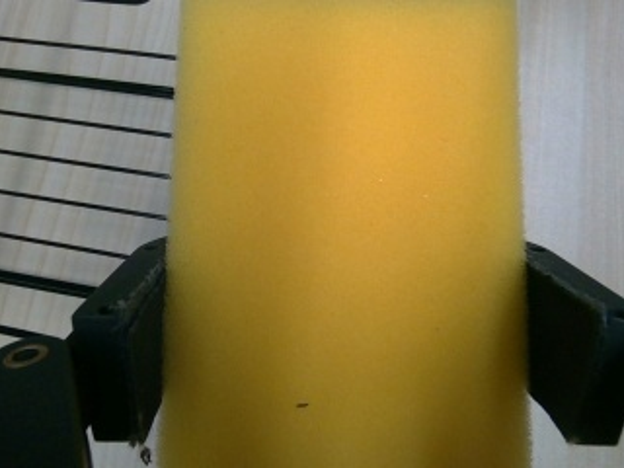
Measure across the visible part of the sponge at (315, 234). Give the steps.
Physical size ≈ 6.6 cm
Edges: (170, 234), (521, 234)
Apparent size = 521 − 170 = 351 px
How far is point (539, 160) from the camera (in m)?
0.200
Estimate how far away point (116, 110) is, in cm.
21.8
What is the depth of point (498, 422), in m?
0.074
